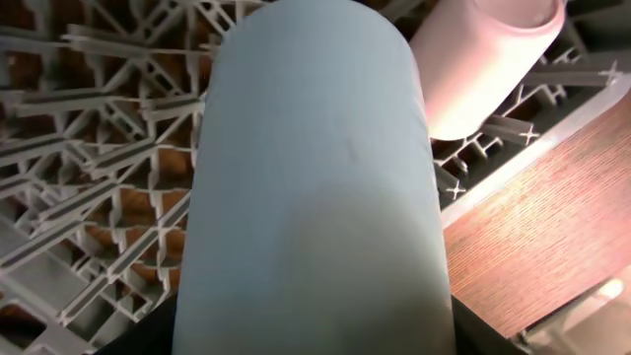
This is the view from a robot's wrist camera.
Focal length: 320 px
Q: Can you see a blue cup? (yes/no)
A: Yes
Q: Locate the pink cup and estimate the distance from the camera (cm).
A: <484, 59>, 16 centimetres
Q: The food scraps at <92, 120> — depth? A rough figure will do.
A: I don't see any food scraps in this image.
